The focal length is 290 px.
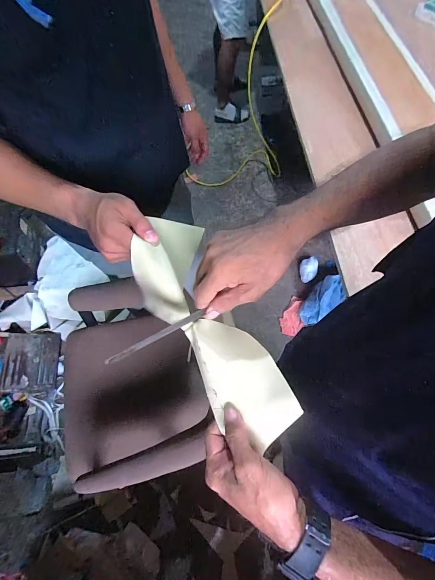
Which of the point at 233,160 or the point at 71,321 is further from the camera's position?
the point at 233,160

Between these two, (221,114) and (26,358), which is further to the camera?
(221,114)

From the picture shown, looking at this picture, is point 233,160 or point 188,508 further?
point 233,160

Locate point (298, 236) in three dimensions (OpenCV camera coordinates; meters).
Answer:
(0.085, -0.054, 0.323)

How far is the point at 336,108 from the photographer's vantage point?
1.123 meters

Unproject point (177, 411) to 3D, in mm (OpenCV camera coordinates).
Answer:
(-112, 343, 784)

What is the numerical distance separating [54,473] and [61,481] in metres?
0.046

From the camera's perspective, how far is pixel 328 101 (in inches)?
44.34

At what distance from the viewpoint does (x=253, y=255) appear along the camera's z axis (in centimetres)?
31.0

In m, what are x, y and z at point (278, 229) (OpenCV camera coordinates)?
(0.064, -0.061, 0.322)

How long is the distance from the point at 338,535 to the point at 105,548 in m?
1.182

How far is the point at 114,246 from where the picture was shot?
394 millimetres

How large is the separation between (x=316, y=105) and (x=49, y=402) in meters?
1.615

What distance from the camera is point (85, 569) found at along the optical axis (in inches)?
36.71

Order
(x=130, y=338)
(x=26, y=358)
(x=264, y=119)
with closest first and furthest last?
(x=130, y=338) < (x=26, y=358) < (x=264, y=119)

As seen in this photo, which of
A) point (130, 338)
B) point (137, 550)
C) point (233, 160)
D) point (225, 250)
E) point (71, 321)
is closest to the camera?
point (225, 250)

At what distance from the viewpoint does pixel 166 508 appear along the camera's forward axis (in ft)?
3.785

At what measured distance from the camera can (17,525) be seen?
39.39 inches

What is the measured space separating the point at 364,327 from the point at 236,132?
7.120 ft

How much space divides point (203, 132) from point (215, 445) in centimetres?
82.3

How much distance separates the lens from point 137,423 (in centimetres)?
79.5

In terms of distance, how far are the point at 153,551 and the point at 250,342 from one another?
47.50 inches

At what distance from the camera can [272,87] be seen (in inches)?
85.20
